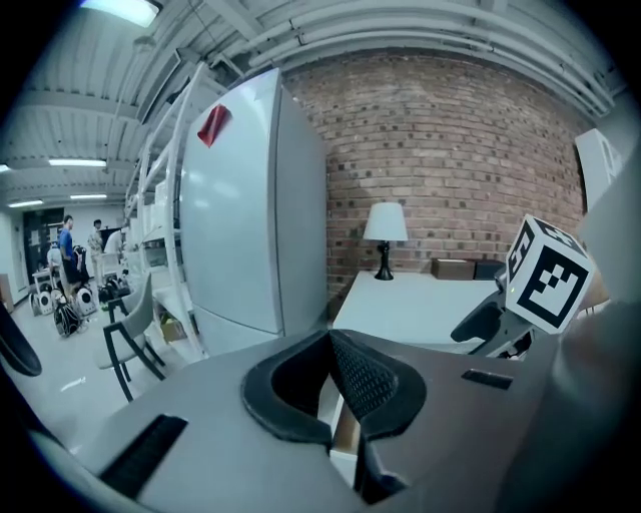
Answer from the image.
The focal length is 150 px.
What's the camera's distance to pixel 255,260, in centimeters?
38.1 cm.
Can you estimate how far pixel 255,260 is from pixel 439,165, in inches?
39.5 in.
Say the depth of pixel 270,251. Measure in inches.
15.0 in.
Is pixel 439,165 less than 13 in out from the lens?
No.
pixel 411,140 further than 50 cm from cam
Yes.
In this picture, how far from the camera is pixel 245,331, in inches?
17.1 in.
